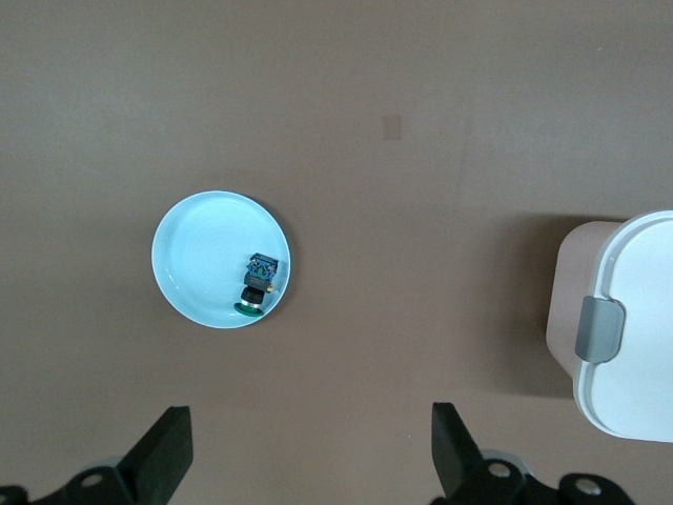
With the picture turned half a revolution, where would the gripper lie relative to the push button switch at pixel 256,283, left or right? Left.
Suppose the push button switch at pixel 256,283 stays put and the gripper edges left from the camera's view. Does the gap between them shrink? Yes.
